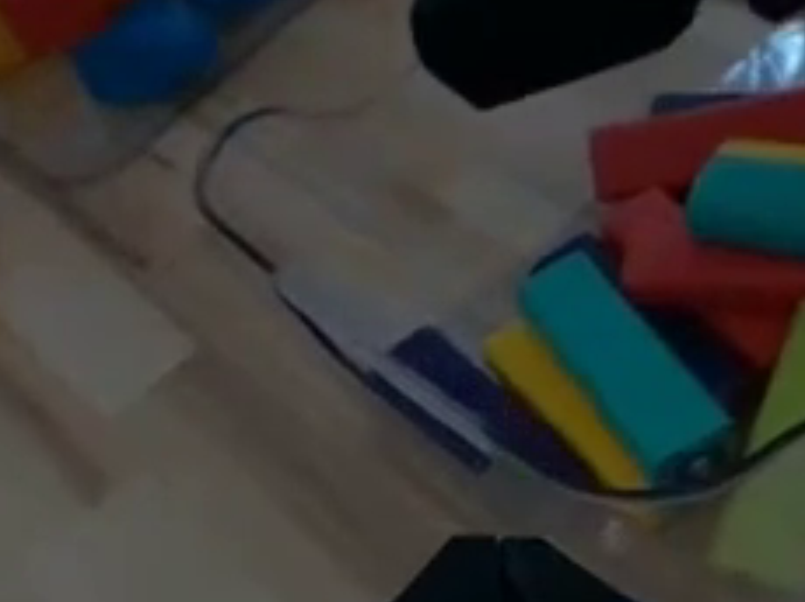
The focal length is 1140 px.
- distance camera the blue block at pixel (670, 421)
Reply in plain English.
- From the lens, the blue block at pixel (670, 421) is about 11.3 in away.
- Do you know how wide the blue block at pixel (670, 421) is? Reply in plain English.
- The span of the blue block at pixel (670, 421) from edge to edge is 0.9 in.
